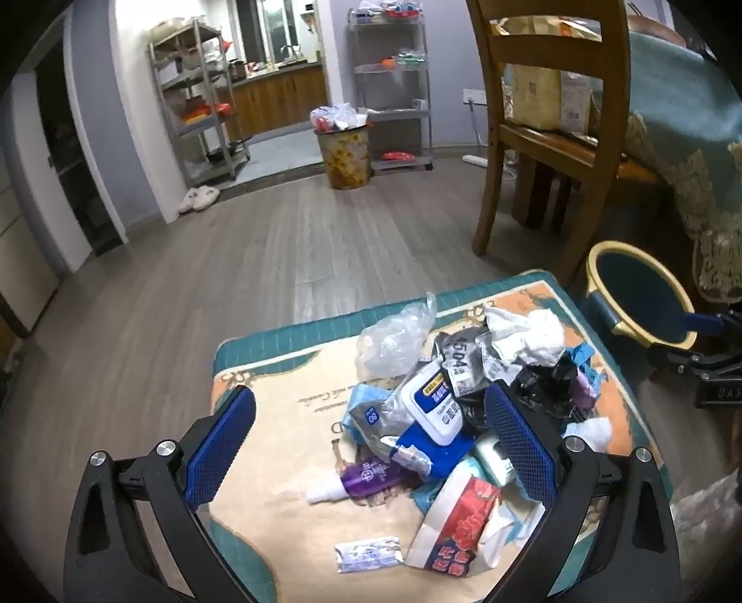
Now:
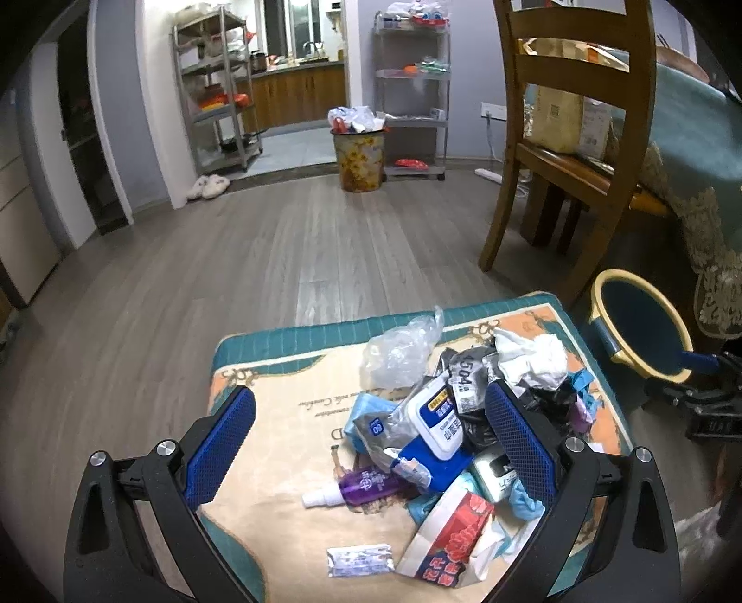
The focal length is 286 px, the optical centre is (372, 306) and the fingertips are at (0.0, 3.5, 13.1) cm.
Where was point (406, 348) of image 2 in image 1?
[399, 335]
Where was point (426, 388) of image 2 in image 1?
[420, 373]
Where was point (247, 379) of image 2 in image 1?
[246, 381]
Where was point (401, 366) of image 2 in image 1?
[394, 354]
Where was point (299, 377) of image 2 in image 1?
[296, 374]
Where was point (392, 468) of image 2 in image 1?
[391, 457]
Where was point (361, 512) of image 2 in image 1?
[366, 504]
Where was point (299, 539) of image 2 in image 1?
[306, 536]
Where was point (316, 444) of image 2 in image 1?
[317, 439]
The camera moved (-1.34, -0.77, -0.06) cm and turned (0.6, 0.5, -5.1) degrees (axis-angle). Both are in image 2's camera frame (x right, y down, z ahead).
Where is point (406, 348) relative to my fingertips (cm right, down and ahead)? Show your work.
In image 1: (399, 335)
Lens distortion: too large to triangulate
Depth ~ 28.9 cm
Right of the camera ~ 3.6 cm
Down from the camera ~ 4.3 cm
From the fingertips = (right, down, depth) - fingertips = (3.6, 4.3, 28.9) - (0.0, 3.5, 13.1) = (3.6, 0.8, 15.8) cm
Between the fingers? no
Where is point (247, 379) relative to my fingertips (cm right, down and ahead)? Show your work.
In image 1: (246, 381)
Lens distortion: too large to triangulate
Depth ~ 31.9 cm
Right of the camera ~ -15.2 cm
Down from the camera ~ 9.0 cm
From the fingertips = (right, down, depth) - fingertips = (-15.2, 9.0, 31.9) - (0.0, 3.5, 13.1) = (-15.2, 5.5, 18.8) cm
Between the fingers? no
